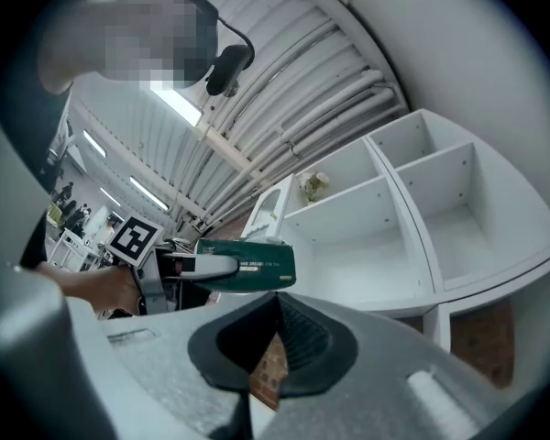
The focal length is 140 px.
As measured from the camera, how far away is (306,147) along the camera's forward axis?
1.204m

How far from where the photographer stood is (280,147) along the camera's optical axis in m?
1.369

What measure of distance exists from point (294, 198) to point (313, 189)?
4.17 inches

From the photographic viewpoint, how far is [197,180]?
8.416ft

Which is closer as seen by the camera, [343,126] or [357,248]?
[357,248]

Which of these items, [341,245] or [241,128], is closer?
[341,245]

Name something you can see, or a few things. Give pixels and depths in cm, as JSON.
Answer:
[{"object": "pack", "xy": [245, 263], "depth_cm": 18.3}]

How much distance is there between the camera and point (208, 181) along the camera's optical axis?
2.542m

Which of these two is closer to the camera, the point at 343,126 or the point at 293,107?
the point at 343,126

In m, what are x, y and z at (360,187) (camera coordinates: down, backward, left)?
(-0.098, -0.367, -0.255)

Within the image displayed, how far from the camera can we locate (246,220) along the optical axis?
76.64 inches

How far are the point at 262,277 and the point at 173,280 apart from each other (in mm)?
122

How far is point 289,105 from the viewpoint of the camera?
1.278 meters

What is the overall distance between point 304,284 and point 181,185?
3.381m

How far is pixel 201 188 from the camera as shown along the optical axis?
8.996 feet

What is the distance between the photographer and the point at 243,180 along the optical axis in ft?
5.774

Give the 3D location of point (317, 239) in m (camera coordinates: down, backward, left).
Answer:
(0.092, -0.620, -0.197)

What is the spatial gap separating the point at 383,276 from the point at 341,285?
157 millimetres
